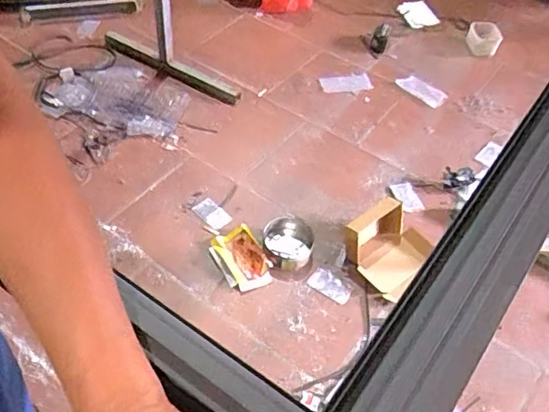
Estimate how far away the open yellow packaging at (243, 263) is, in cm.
151.2
